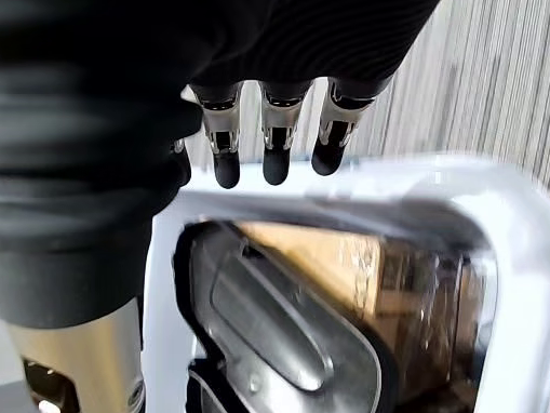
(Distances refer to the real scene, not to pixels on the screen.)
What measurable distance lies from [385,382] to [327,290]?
0.238 ft

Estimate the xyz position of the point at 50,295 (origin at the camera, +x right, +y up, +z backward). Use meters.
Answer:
(-0.038, -0.015, -0.055)

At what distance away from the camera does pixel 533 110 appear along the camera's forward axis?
0.456 meters

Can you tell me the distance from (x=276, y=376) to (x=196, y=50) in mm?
266

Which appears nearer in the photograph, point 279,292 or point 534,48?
point 279,292

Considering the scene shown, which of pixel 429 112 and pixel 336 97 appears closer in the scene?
pixel 336 97

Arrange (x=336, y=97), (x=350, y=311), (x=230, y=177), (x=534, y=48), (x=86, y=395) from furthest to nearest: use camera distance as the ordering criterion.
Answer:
(x=534, y=48), (x=350, y=311), (x=230, y=177), (x=336, y=97), (x=86, y=395)

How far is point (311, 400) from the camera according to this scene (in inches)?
9.54

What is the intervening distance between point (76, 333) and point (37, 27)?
5.0cm

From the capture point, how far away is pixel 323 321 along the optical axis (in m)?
0.246

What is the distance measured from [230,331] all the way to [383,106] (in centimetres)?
45.1

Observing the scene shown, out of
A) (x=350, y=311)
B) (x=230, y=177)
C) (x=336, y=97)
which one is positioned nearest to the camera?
(x=336, y=97)

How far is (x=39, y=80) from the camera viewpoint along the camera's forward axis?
0.139 feet

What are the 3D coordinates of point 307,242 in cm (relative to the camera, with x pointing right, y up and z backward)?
(2.6, -2.9, -27.6)

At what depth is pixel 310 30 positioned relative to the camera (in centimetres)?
7.3

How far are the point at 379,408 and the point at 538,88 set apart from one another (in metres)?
0.442

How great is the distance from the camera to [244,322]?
29.7 centimetres

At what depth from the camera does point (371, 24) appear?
0.074 meters

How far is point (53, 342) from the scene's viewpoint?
0.195 ft

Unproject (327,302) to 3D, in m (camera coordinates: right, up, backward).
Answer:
(0.038, -0.070, -0.248)

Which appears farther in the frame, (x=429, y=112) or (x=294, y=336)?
(x=429, y=112)

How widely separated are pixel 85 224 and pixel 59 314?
19 millimetres

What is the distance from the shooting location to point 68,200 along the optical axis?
1.97 inches
